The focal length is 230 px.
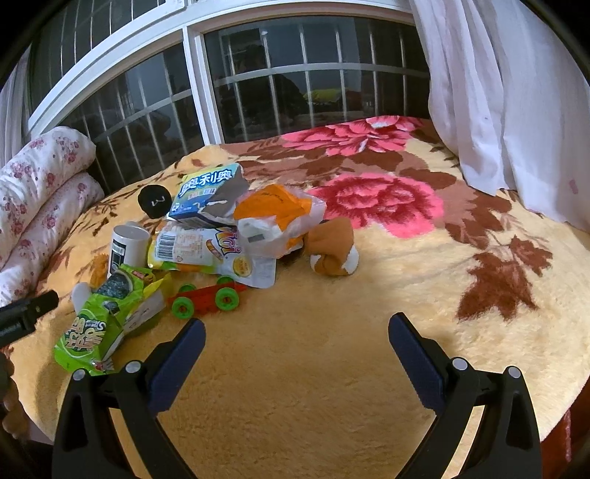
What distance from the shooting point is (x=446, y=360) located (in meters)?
0.066

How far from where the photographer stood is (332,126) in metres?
0.523

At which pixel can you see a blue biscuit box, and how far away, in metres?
[206, 191], 0.196 metres

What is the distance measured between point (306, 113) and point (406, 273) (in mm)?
624

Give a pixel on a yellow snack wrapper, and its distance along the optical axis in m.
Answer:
[199,250], 0.203 m

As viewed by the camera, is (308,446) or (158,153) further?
(158,153)

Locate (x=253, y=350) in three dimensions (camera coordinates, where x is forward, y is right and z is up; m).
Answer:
(0.145, -0.030, -0.065)

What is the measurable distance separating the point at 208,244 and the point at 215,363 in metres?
0.111

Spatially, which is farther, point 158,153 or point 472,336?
point 158,153

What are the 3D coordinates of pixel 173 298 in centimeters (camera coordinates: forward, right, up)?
(17.6, -10.9, -3.7)

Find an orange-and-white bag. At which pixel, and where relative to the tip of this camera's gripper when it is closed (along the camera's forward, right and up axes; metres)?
(280, 217), offset (0.049, -0.014, 0.067)

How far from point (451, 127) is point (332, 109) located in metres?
0.392

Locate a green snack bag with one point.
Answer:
(96, 328)

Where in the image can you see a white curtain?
[516,92]

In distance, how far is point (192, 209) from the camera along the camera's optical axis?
7.52 inches

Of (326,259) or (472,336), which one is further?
(326,259)

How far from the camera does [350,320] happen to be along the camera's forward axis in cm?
15.6

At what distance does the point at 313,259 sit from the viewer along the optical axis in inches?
7.45

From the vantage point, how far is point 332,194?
309mm

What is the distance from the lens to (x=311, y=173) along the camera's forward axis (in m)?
0.376

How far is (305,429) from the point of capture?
0.094m

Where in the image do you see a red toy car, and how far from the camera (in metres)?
(206, 294), 0.175 metres

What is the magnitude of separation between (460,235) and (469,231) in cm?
2.0
